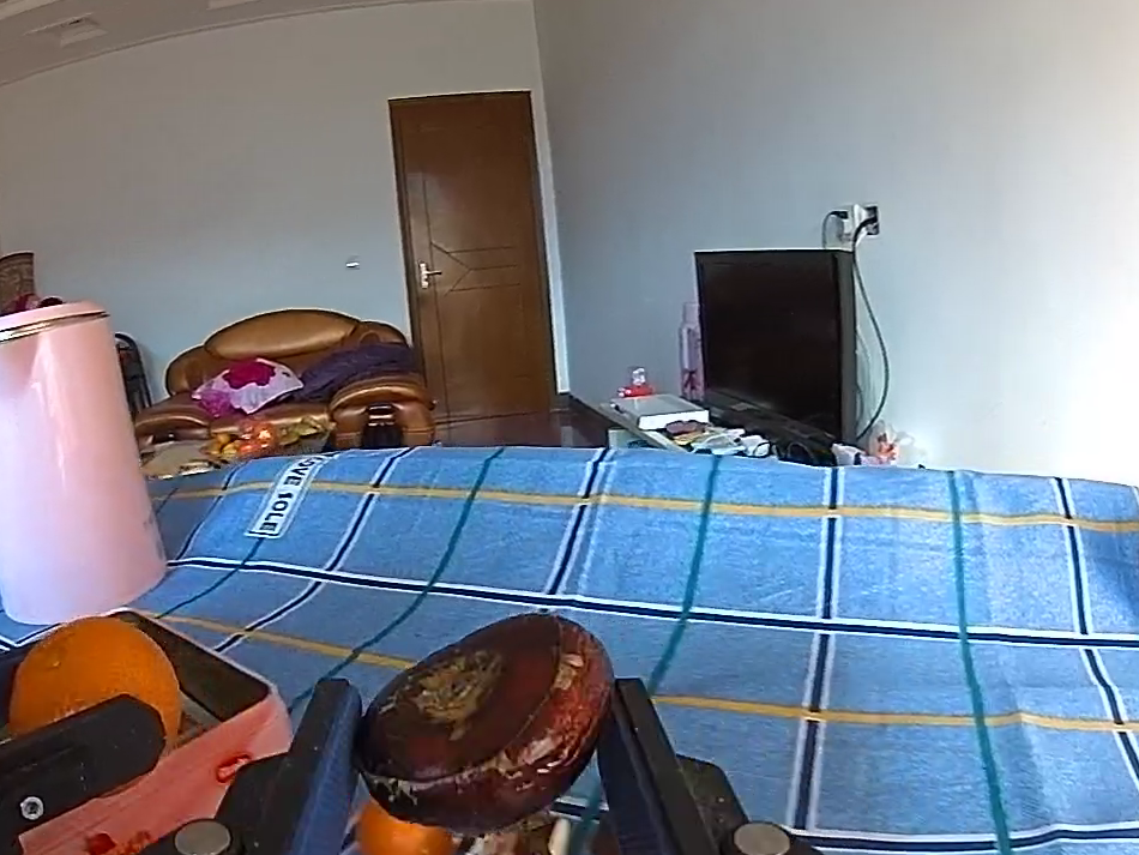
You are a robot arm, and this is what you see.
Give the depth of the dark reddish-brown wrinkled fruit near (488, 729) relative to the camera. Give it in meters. Its depth is about 0.100 m.
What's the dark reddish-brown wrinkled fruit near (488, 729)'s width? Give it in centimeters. Close to 4.0 cm.
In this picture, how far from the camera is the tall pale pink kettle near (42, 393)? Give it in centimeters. 42.1 cm, roughly.
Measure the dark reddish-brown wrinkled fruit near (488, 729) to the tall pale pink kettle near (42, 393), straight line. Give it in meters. Around 0.442 m, point to point.
